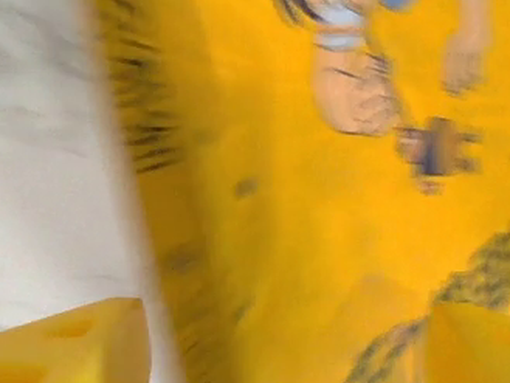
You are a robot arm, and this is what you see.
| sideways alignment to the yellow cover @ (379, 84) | Right: 17 mm. |
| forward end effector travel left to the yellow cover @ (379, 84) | 39 mm. |
